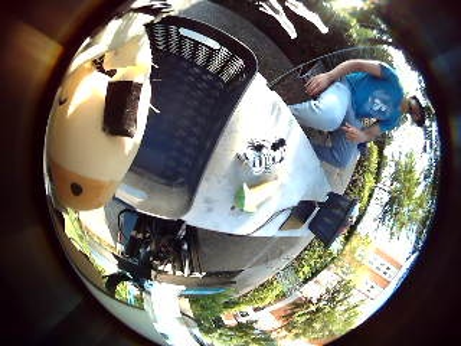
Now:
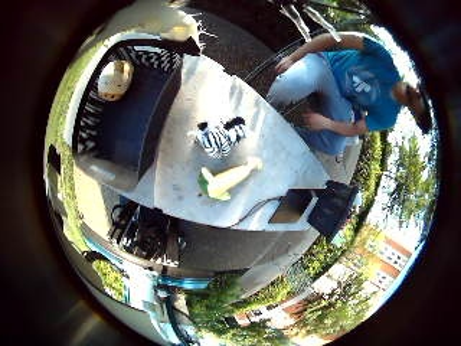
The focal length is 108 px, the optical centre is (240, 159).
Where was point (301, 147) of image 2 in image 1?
[315, 163]
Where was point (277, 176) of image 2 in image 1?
[294, 189]
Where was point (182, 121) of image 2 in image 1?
[225, 134]
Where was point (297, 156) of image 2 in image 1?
[311, 171]
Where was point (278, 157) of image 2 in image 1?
[298, 173]
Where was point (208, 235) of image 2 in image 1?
[210, 238]
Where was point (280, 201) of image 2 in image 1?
[291, 210]
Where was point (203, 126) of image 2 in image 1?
[259, 148]
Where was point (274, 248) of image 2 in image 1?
[268, 252]
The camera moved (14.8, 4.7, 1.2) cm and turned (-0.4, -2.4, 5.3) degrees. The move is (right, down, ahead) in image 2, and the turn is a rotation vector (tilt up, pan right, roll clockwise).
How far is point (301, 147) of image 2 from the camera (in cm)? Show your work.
Match in image 1: (315, 163)
Lens distortion: too large to triangulate
Estimated depth ≈ 55.4 cm
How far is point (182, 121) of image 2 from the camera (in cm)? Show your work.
Match in image 1: (225, 134)
Lens distortion: too large to triangulate
Estimated depth ≈ 30.8 cm
